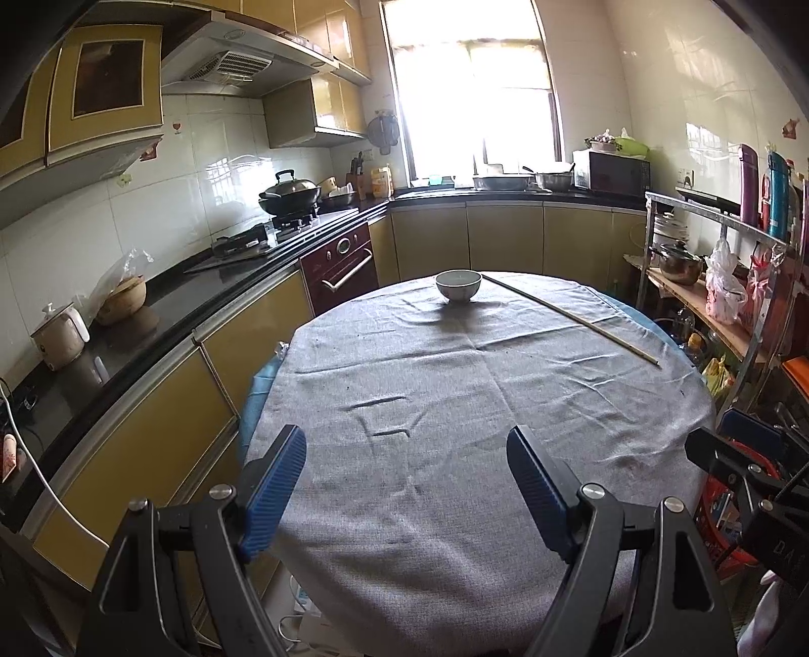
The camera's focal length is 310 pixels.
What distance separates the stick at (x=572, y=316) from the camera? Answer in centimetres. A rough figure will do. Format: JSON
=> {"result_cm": 62}
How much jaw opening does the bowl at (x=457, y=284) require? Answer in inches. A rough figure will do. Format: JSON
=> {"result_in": 4}
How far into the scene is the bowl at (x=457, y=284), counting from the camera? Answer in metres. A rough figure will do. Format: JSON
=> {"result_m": 0.75}
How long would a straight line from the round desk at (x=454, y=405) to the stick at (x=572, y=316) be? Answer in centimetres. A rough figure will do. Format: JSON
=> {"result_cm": 38}
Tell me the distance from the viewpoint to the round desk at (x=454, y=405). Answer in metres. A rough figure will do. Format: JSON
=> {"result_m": 0.45}
